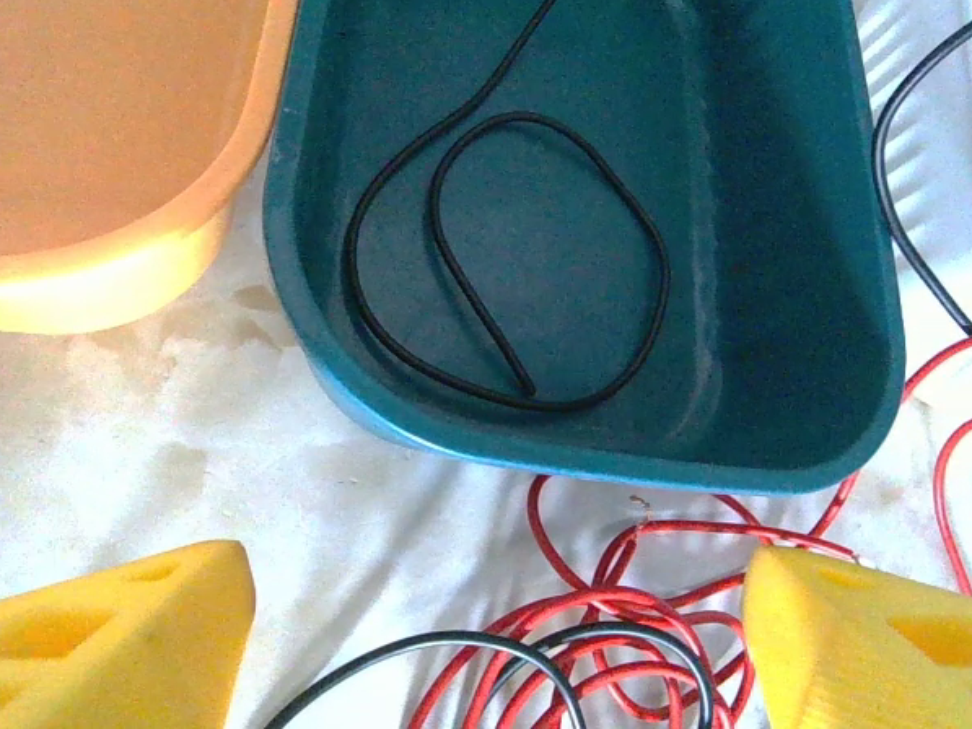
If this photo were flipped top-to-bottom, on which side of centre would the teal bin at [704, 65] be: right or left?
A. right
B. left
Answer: A. right
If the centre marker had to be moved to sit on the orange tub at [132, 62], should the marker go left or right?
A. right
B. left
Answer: B. left
